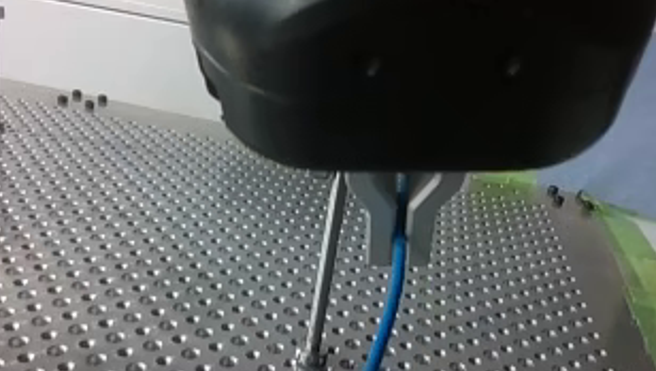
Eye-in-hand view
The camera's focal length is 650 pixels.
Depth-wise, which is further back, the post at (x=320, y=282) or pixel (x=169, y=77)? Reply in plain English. Out of the post at (x=320, y=282) and pixel (x=169, y=77), the one further from the camera is pixel (x=169, y=77).
